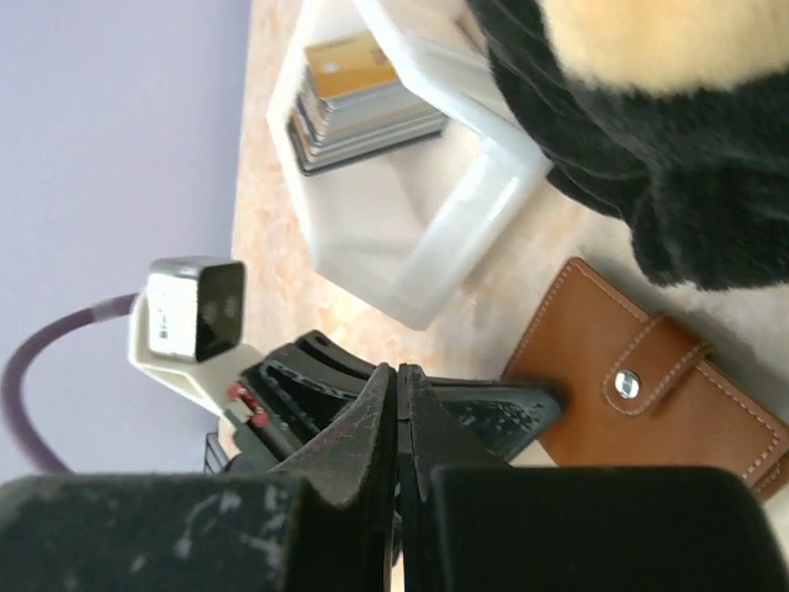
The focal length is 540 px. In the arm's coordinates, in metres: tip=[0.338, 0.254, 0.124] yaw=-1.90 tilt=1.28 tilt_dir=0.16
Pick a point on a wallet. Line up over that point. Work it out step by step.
Wallet: pixel (656, 410)
Spot straight below the gripper: (608, 374)
Error right in the picture ≈ 0.016 m
Error up in the picture ≈ -0.013 m
Picture right, in the arm's axes = (cos(yaw), sin(yaw)) = (cos(-1.90), sin(-1.90)) = (-0.323, -0.946)
Picture up, in the arm's axes = (-sin(yaw), cos(yaw)) = (0.946, -0.323)
Move = error right × picture right + error up × picture up = 0.016 × (-0.323, -0.946) + (-0.013) × (0.946, -0.323) = (-0.017, -0.011) m
New position = tip + move = (0.338, 0.254) + (-0.017, -0.011) = (0.321, 0.243) m
Length of the move = √((-0.017)² + (-0.011)²) = 0.02025 m
Lined up before the move (within 0.02 m)? 0.02025 ≥ 0.02, so no
